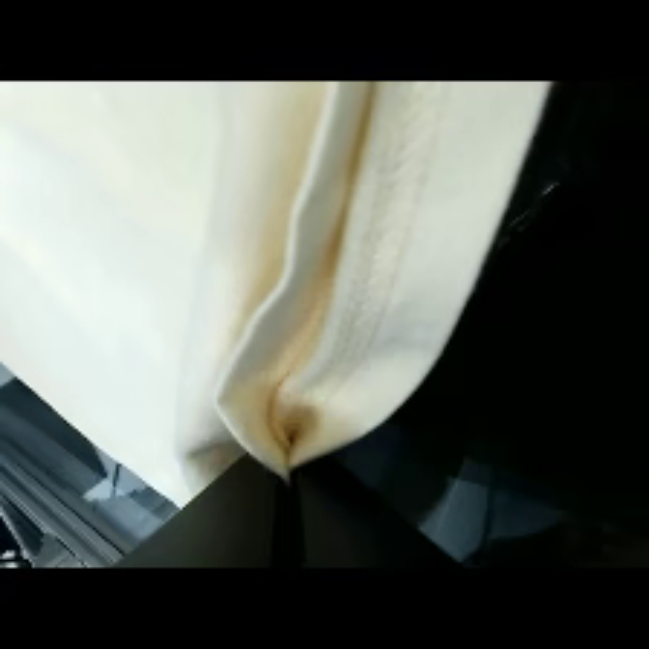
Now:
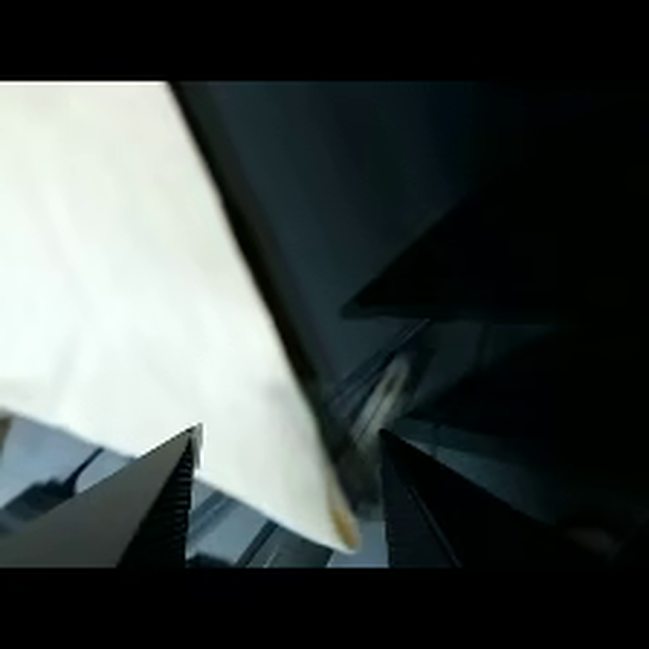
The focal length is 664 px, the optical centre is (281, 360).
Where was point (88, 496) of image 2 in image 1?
on the gripper
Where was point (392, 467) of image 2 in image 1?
on the gripper
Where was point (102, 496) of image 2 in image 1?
on the gripper
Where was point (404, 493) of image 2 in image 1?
on the gripper
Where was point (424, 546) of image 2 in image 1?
on the gripper
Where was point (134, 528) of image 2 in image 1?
on the gripper
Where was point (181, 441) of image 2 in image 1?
on the gripper
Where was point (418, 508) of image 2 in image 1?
on the gripper
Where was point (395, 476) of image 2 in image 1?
on the gripper
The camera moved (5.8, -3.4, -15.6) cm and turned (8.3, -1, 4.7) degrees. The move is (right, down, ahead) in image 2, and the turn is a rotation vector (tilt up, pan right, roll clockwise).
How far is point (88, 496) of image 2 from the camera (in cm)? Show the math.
In image 1: it moves with the camera, so can't triangulate
Depth ≈ 12.4 cm
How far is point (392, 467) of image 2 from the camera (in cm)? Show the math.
In image 1: it moves with the camera, so can't triangulate
Depth ≈ 15.0 cm
